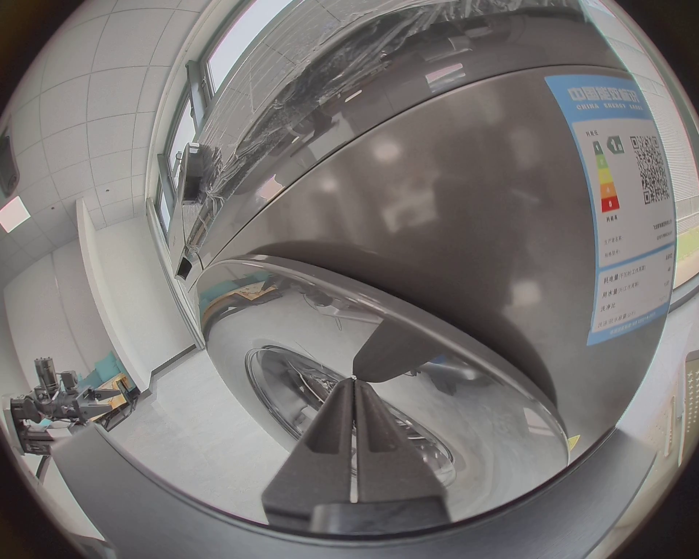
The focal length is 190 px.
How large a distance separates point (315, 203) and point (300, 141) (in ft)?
0.098

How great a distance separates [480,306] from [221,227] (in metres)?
0.175

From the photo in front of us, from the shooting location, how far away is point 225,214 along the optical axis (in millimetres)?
121

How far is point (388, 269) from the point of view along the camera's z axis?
0.259 ft

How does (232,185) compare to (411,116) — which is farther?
(232,185)

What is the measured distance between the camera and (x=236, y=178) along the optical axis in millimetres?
99

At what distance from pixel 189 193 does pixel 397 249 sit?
0.184m

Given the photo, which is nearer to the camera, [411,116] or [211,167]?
[411,116]

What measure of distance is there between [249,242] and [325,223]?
0.068 meters

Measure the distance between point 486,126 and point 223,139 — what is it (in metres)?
0.148

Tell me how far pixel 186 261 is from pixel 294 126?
255 millimetres

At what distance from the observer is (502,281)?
5.6 cm

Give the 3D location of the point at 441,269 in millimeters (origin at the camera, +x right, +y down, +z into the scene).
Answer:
(34, -4, 67)

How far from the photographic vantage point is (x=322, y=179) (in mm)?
78

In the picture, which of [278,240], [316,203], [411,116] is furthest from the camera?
[278,240]

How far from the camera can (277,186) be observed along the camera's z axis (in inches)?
3.56

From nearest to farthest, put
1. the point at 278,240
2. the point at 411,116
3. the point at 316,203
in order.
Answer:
the point at 411,116
the point at 316,203
the point at 278,240

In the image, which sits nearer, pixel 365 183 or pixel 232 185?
pixel 365 183

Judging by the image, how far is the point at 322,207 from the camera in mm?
84

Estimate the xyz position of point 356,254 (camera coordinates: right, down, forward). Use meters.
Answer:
(0.003, -0.011, 0.086)

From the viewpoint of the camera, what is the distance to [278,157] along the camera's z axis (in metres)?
0.081

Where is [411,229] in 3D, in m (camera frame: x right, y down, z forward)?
(0.024, -0.019, 0.069)

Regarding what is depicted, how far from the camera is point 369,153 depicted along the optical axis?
6.4 cm
